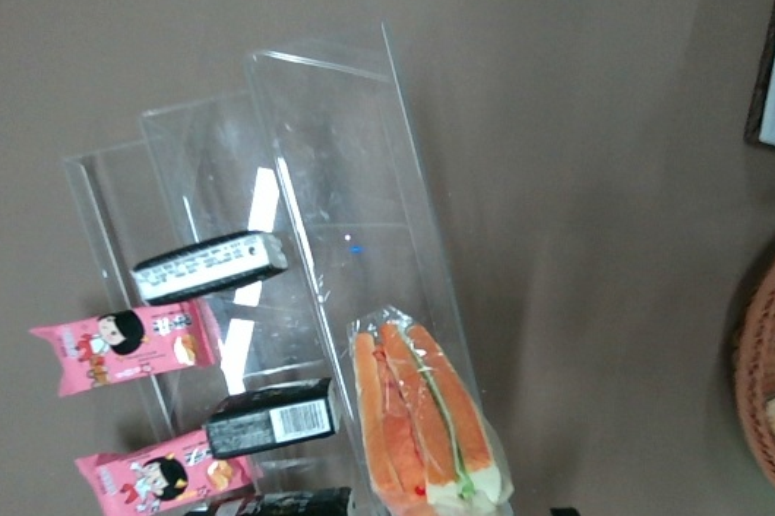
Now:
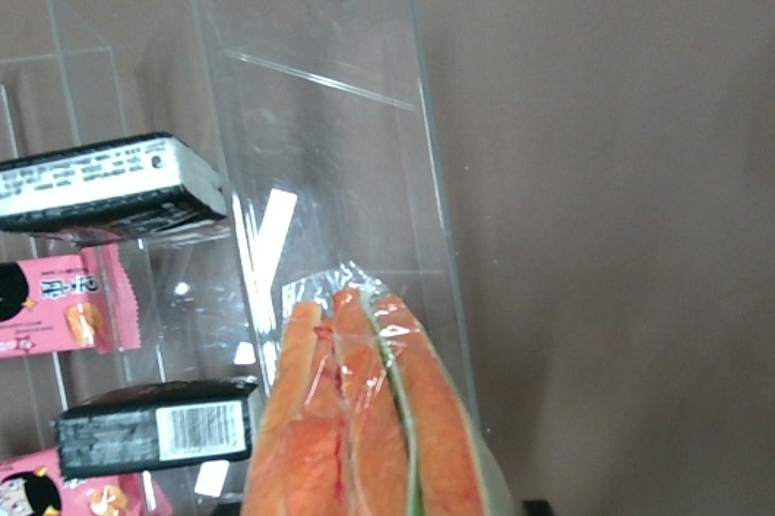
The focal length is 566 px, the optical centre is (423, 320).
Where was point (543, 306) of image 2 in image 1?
[516, 295]
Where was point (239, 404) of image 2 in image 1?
[322, 401]
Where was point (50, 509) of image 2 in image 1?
[180, 481]
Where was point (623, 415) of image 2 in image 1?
[582, 370]
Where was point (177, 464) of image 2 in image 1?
[287, 443]
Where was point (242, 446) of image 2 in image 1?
[328, 428]
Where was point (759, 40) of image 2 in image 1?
[668, 73]
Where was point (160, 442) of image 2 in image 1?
[274, 431]
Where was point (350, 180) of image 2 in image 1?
[361, 213]
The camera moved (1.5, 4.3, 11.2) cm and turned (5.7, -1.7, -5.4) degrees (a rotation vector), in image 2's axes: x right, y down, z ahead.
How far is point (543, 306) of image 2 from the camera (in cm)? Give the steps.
Match in image 1: (516, 295)
Lens distortion: small
With the camera's turn undone = (516, 295) rotated by (-5.7, 1.7, 5.4) degrees = (533, 361)
Shift in y = 361 - 306 = 55 px
Pixels from centre = 361 - 320 = 41 px
Depth = (focal length * move down - pixels from centre * move ahead) / shift = (566 * 4.3 - 41 * 11.2) / 55 = (2433.8 - 459.2) / 55 = 1974.6 / 55 = 35.9 cm
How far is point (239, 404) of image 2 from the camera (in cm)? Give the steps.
Match in image 1: (322, 401)
Lens distortion: small
With the camera's turn undone = (322, 401) rotated by (-5.7, 1.7, 5.4) degrees = (328, 450)
Shift in x = 328 - 239 = 89 px
Pixels from centre = 328 - 423 = -95 px
Depth = (focal length * move right - pixels from centre * move ahead) / shift = (566 * 1.5 - (-95) * 11.2) / 89 = (849 - (-1064)) / 89 = 1913 / 89 = 21.5 cm
